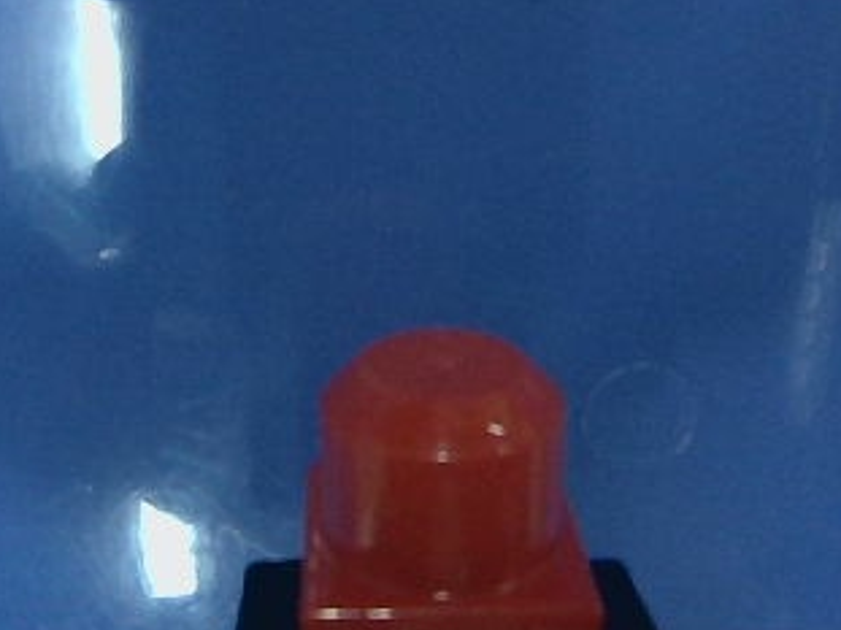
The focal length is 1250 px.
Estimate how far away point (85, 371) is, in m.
0.165
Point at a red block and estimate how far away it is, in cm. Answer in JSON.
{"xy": [447, 604], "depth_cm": 12.8}
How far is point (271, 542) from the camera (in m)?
0.176
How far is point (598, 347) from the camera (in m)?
0.172
